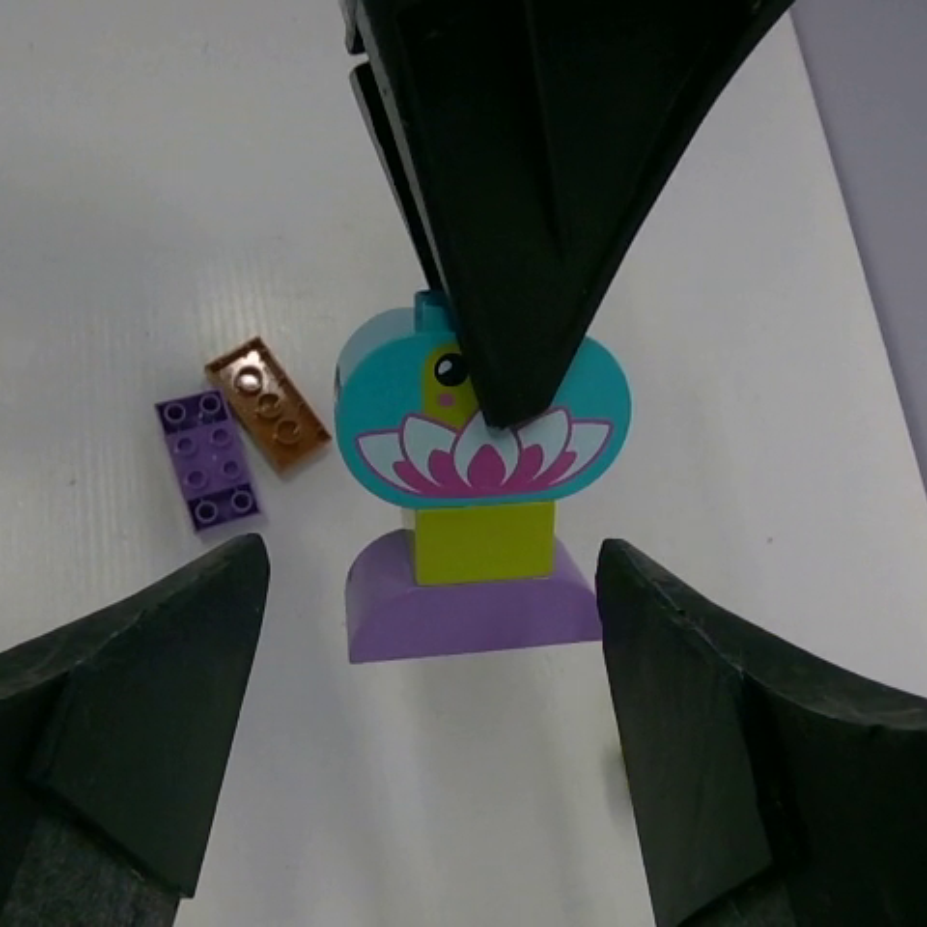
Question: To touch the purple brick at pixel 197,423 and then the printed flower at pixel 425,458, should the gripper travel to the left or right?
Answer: right

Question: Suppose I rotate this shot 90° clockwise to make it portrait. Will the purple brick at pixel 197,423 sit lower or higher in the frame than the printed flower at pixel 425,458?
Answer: higher

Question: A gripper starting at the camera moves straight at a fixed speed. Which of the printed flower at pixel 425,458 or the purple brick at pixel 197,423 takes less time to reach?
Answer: the printed flower

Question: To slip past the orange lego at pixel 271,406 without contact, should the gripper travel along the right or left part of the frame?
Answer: right

